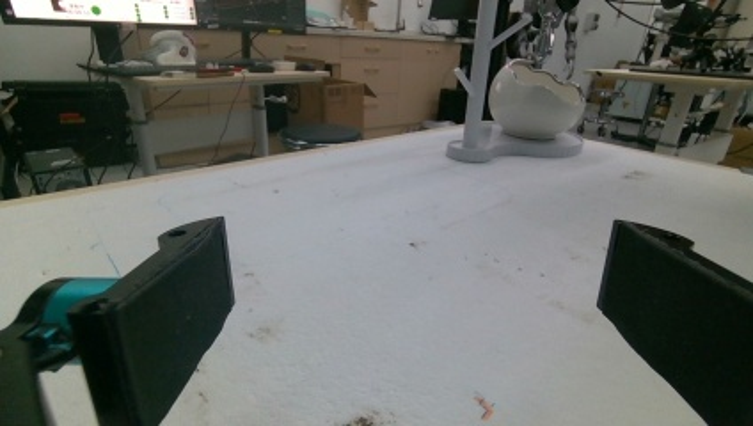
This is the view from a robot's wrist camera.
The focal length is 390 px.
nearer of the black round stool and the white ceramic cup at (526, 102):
white ceramic cup
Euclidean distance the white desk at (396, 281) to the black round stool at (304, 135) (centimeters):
124.3
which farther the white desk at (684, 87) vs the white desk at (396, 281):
white desk at (684, 87)
